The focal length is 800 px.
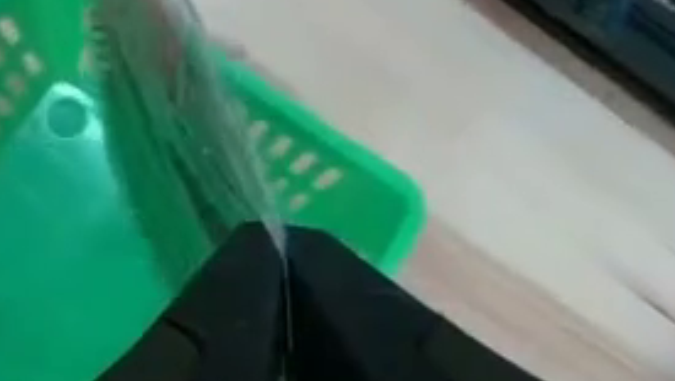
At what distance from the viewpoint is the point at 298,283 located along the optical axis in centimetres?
9.0

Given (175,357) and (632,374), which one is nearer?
(175,357)

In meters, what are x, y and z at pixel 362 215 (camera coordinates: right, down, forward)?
(0.005, 0.006, 0.196)

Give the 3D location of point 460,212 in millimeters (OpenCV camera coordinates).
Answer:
(35, 6, 250)

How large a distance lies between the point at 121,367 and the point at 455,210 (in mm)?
191

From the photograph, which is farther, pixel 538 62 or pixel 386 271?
pixel 538 62

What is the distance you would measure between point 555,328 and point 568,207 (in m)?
0.036

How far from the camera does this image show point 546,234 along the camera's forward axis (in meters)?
0.256

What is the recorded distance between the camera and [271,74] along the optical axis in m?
0.240

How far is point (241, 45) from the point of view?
0.238m

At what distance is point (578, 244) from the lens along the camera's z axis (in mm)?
258

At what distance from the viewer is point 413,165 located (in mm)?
247

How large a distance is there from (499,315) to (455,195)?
0.122 feet

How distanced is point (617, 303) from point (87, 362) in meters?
0.157

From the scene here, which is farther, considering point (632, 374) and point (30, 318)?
point (632, 374)

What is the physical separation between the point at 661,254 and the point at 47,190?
18.5cm

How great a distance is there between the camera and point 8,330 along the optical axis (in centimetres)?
21.0

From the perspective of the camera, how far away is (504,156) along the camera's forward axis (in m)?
0.255

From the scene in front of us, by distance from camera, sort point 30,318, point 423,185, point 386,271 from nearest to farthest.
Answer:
point 386,271, point 30,318, point 423,185

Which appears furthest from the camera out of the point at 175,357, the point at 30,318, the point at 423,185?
the point at 423,185

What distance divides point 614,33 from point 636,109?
0.033 metres

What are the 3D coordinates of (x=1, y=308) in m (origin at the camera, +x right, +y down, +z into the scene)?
(-0.092, 0.033, 0.210)

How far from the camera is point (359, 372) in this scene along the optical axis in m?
0.072
